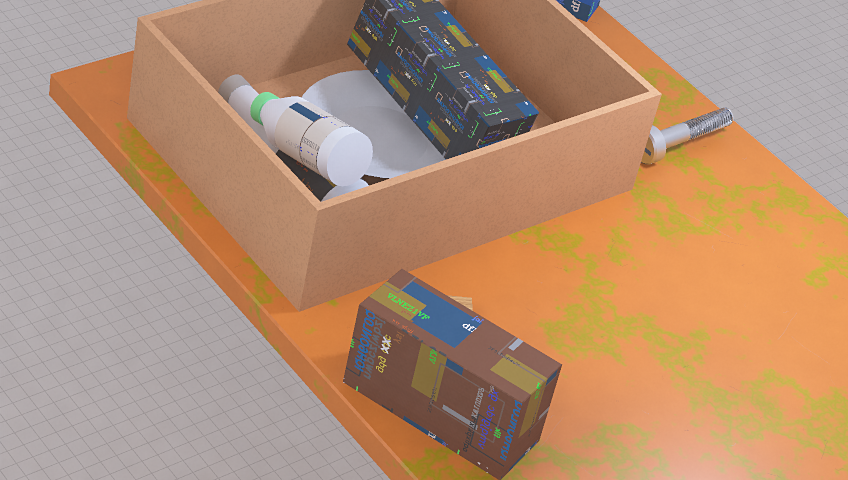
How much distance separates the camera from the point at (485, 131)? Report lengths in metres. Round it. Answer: 2.0 metres.
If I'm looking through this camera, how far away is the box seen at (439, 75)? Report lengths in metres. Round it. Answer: 2.1 metres.
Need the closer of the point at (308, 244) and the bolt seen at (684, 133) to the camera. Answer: The point at (308, 244).
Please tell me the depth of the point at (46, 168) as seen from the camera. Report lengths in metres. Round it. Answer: 3.2 metres.
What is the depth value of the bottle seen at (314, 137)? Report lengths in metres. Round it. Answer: 1.9 metres.
